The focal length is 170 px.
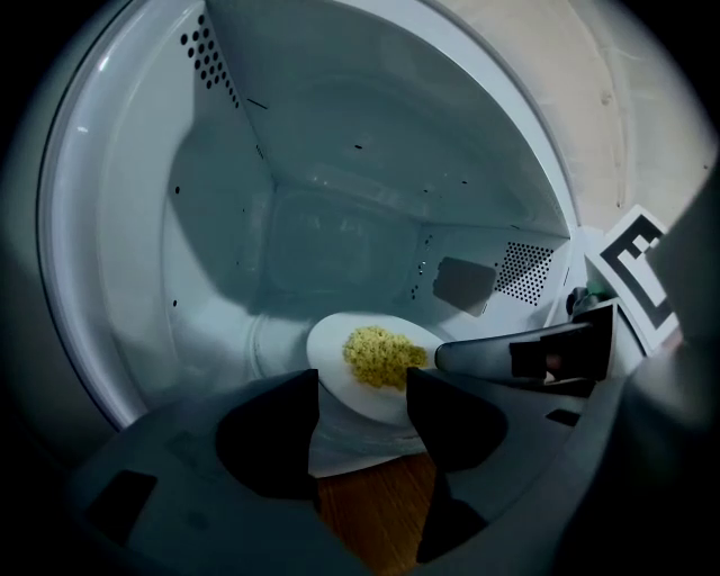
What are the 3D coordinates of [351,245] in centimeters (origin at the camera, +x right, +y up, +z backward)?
(-1.9, 7.3, -29.4)

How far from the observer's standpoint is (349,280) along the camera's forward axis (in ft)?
1.022

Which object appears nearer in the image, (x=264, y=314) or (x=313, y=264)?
(x=264, y=314)

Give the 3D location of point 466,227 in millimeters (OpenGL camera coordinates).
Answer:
(161, 92, -233)

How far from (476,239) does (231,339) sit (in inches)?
12.41

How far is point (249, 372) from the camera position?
10.2 cm

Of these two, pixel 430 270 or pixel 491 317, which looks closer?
pixel 491 317

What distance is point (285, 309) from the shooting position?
209 mm

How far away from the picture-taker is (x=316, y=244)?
0.272 meters

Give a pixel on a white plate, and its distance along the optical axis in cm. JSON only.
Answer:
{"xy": [329, 359], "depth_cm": 11.8}

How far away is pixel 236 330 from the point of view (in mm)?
137

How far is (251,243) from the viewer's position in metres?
0.201

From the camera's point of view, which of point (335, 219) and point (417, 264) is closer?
point (335, 219)

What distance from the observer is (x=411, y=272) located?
34.6cm

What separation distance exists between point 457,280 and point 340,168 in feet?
0.742

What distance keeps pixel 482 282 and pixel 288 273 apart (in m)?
0.290

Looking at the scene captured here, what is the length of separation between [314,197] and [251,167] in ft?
0.443

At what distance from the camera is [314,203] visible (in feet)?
0.814
